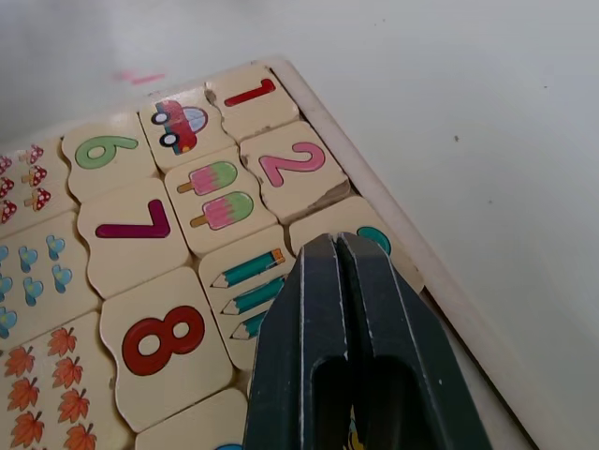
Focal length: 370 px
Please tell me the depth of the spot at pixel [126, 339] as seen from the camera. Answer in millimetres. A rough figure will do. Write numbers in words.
ninety-five millimetres
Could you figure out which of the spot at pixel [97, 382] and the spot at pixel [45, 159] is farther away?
the spot at pixel [45, 159]
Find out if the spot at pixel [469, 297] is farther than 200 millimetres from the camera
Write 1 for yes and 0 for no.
0
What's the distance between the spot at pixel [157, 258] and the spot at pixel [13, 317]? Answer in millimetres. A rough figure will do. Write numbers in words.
forty-one millimetres
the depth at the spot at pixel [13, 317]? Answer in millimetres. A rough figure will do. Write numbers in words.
ninety-nine millimetres
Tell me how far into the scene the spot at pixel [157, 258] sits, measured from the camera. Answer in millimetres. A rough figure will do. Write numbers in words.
one hundred seven millimetres
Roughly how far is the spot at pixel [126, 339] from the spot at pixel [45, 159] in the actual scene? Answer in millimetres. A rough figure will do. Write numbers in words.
seventy-eight millimetres
